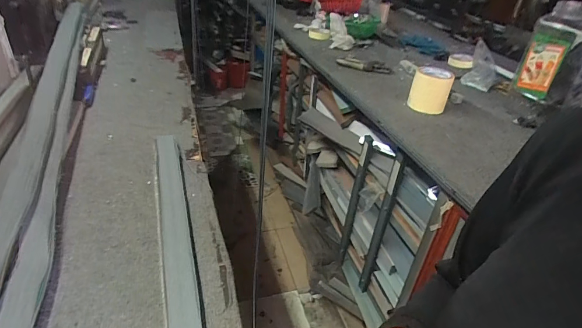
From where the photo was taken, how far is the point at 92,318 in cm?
47.3

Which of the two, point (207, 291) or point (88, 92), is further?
point (88, 92)

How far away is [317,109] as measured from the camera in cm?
136.2

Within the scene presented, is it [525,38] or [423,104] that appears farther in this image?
[525,38]

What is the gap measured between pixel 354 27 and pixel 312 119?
407mm

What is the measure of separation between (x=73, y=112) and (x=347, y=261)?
982 millimetres

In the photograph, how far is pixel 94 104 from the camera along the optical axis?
901 mm

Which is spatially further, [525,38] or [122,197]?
[525,38]

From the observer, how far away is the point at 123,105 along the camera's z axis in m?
0.943

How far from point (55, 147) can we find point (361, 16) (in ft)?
4.230

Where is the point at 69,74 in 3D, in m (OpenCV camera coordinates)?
(-0.536, -0.215, 0.860)

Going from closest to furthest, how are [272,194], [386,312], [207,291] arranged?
[207,291] → [386,312] → [272,194]

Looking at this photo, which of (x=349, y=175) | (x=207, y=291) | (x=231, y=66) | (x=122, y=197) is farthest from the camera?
(x=231, y=66)

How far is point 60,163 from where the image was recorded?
67.8 centimetres

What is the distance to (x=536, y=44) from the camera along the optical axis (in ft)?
2.822

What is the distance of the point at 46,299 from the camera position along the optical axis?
19.36 inches

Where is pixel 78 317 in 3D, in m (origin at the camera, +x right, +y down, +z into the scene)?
(-0.281, 0.203, 0.471)

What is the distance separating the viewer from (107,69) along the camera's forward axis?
1.018m

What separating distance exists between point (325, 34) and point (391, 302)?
1.012 metres

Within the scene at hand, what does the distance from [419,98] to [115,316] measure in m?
0.795

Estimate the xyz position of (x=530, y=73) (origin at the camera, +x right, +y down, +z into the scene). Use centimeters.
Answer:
(60.0, -22.5, 88.9)

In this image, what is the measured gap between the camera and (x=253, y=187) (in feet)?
7.137

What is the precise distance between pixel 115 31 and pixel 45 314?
1.018 meters
